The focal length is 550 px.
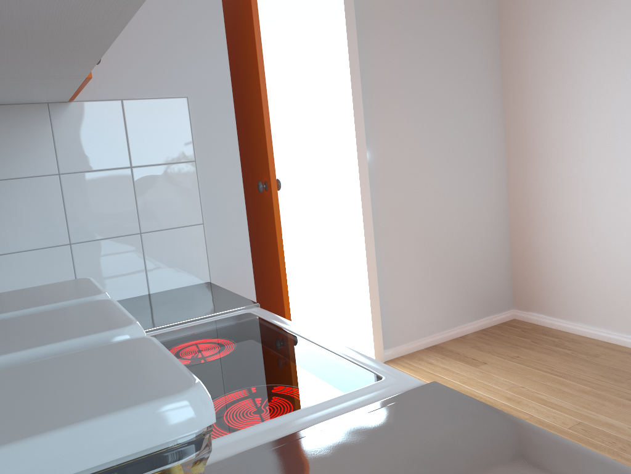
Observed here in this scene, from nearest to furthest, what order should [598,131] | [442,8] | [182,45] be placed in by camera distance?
[182,45], [598,131], [442,8]

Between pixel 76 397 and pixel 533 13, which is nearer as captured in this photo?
pixel 76 397

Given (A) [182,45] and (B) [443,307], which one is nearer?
(A) [182,45]

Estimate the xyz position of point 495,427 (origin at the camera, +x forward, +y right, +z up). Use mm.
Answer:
(651, 234, -234)

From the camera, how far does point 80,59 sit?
3.13ft

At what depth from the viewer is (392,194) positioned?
3122 millimetres

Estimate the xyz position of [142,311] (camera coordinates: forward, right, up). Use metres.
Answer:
(1.38, -0.39, -0.20)

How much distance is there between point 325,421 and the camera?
710 mm

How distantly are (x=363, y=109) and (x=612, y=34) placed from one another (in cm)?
133

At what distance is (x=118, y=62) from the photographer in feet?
4.90

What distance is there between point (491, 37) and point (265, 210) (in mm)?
2368

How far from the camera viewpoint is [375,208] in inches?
121

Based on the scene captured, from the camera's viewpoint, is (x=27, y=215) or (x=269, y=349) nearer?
(x=269, y=349)

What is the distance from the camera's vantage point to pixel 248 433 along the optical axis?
702mm

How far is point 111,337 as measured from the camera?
0.28 meters

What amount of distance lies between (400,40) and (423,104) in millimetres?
384

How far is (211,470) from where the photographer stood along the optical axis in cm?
62

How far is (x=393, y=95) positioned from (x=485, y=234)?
1.11m

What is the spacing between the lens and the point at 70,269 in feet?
4.81

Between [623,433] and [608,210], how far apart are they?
4.28ft

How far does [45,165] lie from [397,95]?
215 centimetres

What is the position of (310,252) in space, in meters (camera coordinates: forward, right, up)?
(13.42, 0.29, -0.52)

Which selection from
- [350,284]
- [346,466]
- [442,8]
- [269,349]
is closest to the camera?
[346,466]
